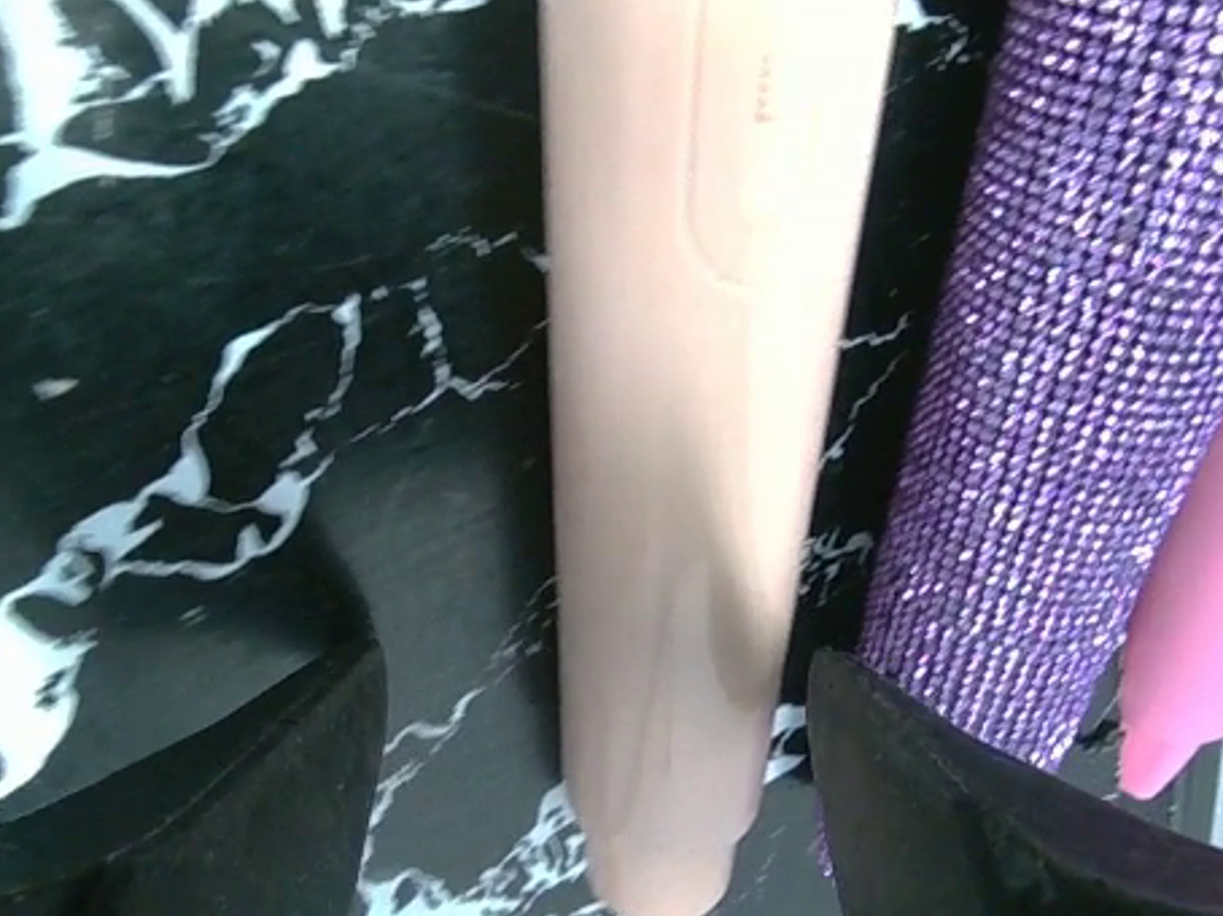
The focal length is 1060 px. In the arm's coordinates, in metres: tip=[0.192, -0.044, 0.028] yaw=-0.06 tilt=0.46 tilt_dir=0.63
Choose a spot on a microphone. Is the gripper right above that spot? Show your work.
Microphone: at (682, 427)
Going straight down, the gripper lands at: (594, 671)
Gap right in the image ≈ 0.005 m
Gap up in the image ≈ 0.045 m
Image right, in the arm's axes = (cos(yaw), sin(yaw)) = (cos(-0.06), sin(-0.06)) = (0.998, -0.060)
Image up, in the arm's axes = (-sin(yaw), cos(yaw)) = (0.060, 0.998)
Move = gap right × image right + gap up × image up = 0.005 × (0.998, -0.060) + 0.045 × (0.060, 0.998) = (0.008, 0.045) m
Goal = tip + move = (0.192, -0.044) + (0.008, 0.045) = (0.200, 0.001) m
Length of the move = √(0.008² + 0.045²) = 0.046 m
Lined up (within 0.02 m)? 0.046 ≥ 0.02, so no
